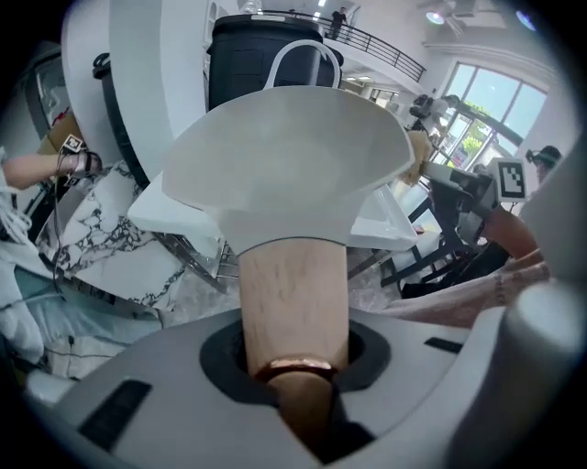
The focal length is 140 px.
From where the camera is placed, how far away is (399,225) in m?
0.331

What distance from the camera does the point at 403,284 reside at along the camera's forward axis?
1.063 m

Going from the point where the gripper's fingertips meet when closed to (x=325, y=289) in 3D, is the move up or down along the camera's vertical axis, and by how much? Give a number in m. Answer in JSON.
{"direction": "up", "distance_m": 0.027}

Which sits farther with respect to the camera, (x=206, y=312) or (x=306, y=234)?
(x=206, y=312)

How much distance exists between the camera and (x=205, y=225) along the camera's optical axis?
223 mm

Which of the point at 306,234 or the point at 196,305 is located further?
the point at 196,305

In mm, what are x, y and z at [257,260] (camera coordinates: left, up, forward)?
(18, -13, 66)

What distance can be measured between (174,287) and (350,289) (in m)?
1.290

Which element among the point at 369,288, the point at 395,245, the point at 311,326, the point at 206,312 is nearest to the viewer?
the point at 311,326

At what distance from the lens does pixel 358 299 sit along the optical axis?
3.171 ft

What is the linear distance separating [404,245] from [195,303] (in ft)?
3.790

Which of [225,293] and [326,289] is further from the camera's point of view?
[225,293]

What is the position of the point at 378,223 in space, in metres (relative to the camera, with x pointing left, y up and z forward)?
(-0.216, 0.024, 0.322)

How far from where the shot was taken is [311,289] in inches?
2.37

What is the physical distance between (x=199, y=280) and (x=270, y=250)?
3.573ft

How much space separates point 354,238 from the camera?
287mm

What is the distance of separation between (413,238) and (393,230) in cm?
6.8

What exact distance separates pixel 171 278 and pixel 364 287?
1430 mm

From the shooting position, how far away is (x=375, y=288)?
1045mm

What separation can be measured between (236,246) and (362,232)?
0.942ft

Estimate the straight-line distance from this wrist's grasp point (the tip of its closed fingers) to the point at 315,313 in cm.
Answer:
5.5

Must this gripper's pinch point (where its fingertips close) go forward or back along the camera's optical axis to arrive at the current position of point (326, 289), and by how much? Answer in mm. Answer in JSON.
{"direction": "back", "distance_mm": 48}

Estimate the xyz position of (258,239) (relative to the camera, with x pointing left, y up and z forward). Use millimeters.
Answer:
(18, -3, 69)

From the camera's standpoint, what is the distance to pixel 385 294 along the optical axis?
1.027 meters

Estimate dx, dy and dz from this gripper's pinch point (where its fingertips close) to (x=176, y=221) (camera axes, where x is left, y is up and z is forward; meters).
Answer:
(0.225, 0.076, 0.101)

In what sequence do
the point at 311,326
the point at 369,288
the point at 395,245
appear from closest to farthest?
the point at 311,326
the point at 395,245
the point at 369,288

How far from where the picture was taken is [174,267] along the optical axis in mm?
744
